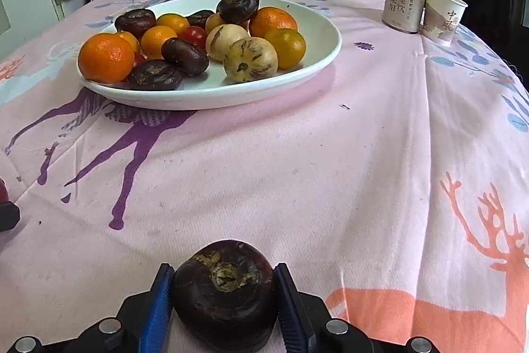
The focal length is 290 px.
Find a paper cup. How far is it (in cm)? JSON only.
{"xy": [434, 30], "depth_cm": 30.6}
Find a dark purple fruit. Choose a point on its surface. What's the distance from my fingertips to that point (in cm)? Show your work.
Where the fingertips would meet: at (227, 278), depth ≈ 12.9 cm
Dark purple fruit: at (224, 297), depth ≈ 10.1 cm
Ahead = object depth - fingertip depth = 10.1 - 12.9 = -2.8 cm
Right of the fingertips ≈ -0.1 cm
Down from the fingertips ≈ -0.1 cm
Straight-line distance = √(ahead² + right² + down²) = √((-2.8)² + (-0.1)² + (-0.1)²) = 2.8 cm
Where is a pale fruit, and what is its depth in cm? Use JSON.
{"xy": [219, 42], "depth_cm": 23.0}
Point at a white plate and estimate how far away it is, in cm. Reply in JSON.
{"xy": [211, 89], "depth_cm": 17.2}
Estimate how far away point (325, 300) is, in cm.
12.1
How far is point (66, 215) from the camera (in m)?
0.164
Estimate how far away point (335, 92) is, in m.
0.224
